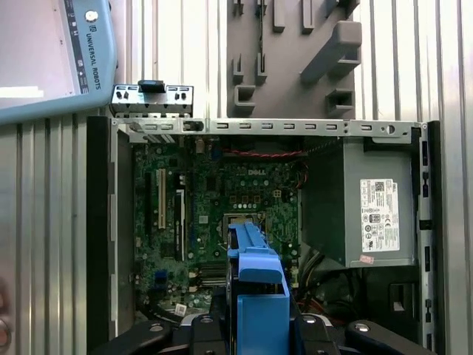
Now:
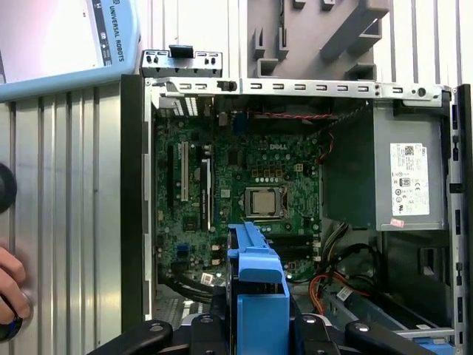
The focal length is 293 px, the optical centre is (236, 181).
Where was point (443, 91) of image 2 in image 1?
[413, 127]
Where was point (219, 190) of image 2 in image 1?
[197, 216]
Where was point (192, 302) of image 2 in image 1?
hidden
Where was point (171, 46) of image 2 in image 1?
[140, 83]
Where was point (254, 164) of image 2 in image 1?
[233, 190]
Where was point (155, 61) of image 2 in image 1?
[125, 97]
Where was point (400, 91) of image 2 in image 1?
[369, 128]
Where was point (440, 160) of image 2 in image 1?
[410, 196]
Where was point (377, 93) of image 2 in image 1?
[345, 131]
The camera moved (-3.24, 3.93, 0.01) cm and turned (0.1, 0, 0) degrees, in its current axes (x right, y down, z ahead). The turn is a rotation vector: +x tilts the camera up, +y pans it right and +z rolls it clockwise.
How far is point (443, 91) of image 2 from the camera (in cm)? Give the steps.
Match in image 1: (413, 127)
Lens distortion: small
Without the rotation = (413, 127) rotated by (-0.1, 0, 0) degrees = (413, 128)
Parallax in y = 128 - 91 = 37 px
Pixels from centre = 128 - 181 = -53 px
Depth = (focal length × move down - pixels from centre × move ahead) / parallax = (293 × 3.93 - (-53) × 0.01) / 37 = (1151.49 - (-0.53)) / 37 = 1152.02 / 37 = 31.1 cm
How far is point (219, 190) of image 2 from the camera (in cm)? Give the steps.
Match in image 1: (197, 216)
Lens distortion: small
Without the rotation = (197, 216) rotated by (-0.1, 0, 0) degrees = (197, 217)
Parallax in y = 217 - 190 = 27 px
Pixels from centre = 217 - 181 = 36 px
Depth = (focal length × move down - pixels from centre × move ahead) / parallax = (293 × 3.93 - 36 × 0.01) / 27 = (1151.49 - 0.36) / 27 = 1151.13 / 27 = 42.6 cm
